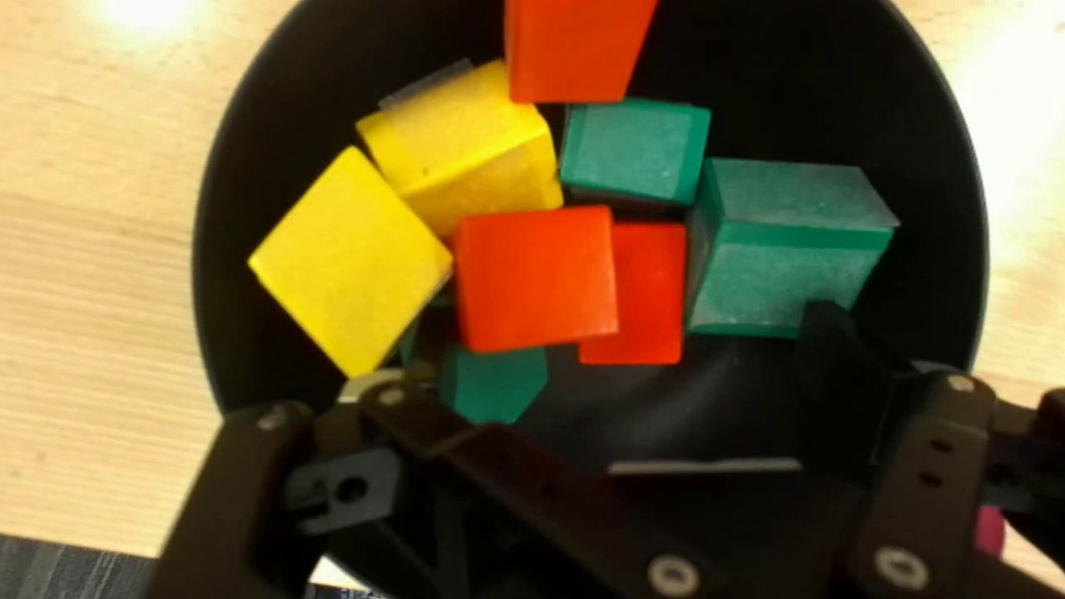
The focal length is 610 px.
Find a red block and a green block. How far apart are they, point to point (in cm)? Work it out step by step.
Red block: at (534, 256), depth ≈ 15.1 cm
Green block: at (793, 223), depth ≈ 14.8 cm
Offset across the image ≈ 6.3 cm
Depth offset = 15.1 − 14.8 = 0.3 cm
Distance = √(offset across the image² + depth offset²) = √(6.3² + 0.3²) = 6.3 cm
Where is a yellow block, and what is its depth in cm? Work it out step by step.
Position in the image: (349, 263)
Edge pixels: (297, 204), (408, 322)
Size in pixels = √((408 − 297)² + (322 − 204)²) = 162 px
Real size ≈ 3.6 cm
Distance = focal length × real size ÷ size in pixels = 610 × 3.6 ÷ 162 = 13.6 cm
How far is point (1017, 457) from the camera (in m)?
0.11
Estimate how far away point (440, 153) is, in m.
0.15
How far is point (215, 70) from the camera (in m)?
0.20
